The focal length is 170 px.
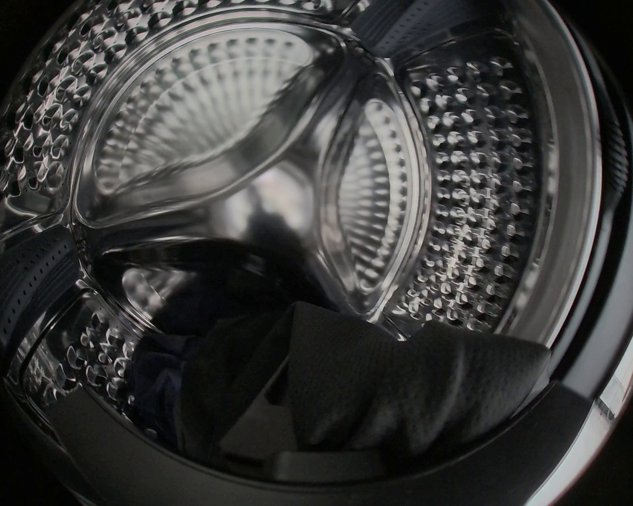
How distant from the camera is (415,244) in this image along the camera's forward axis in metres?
0.257

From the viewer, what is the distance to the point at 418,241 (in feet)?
0.833

